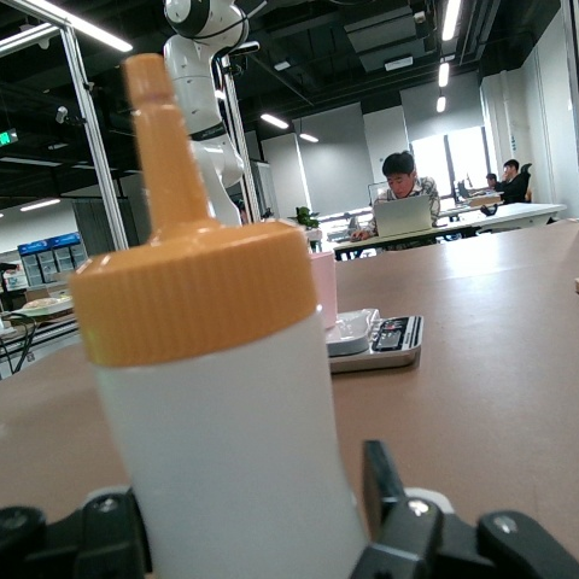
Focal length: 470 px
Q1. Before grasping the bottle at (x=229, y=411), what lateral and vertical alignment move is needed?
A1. 0.005 m to the left / 0.044 m up

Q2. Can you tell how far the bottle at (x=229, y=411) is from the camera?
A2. 0.091 m

